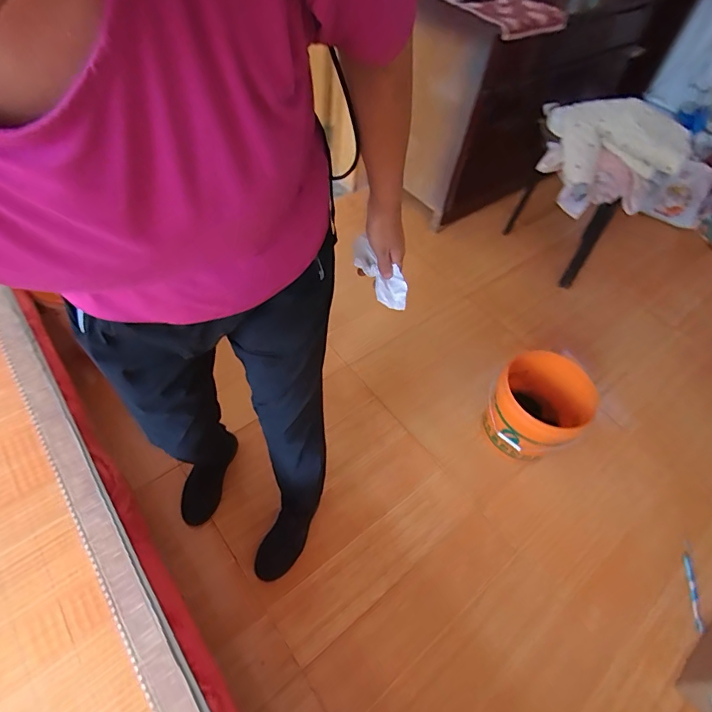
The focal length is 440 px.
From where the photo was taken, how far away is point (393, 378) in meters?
1.543

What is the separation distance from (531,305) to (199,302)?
1492mm

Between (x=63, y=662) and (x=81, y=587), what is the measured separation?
0.093 meters

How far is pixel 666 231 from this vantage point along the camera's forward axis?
202.9cm

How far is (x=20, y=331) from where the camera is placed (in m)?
0.920

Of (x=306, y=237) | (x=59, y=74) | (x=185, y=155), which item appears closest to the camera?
(x=59, y=74)

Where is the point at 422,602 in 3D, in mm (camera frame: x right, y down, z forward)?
(170, 626, 1120)

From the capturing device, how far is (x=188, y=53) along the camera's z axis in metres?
0.203

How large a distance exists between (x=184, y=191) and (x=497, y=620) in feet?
3.934

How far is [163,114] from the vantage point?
0.217 metres

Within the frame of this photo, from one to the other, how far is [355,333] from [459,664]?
102.8 cm

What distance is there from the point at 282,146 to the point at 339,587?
1.051m

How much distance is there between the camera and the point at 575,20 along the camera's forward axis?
1949 mm

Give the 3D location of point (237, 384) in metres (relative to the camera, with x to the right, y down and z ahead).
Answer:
(-0.352, 0.083, 1.309)

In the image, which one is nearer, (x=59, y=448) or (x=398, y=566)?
(x=59, y=448)

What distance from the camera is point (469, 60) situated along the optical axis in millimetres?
1515

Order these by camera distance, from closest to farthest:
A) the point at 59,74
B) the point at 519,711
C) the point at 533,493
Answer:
the point at 59,74 → the point at 519,711 → the point at 533,493

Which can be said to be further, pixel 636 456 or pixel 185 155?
pixel 636 456

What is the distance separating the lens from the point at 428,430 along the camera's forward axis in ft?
4.705

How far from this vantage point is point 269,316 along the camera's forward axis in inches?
24.73

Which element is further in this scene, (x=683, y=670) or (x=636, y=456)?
(x=636, y=456)

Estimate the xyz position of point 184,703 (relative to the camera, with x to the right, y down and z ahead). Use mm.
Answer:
(-230, 465, 590)

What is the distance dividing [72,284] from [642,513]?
1.485 metres
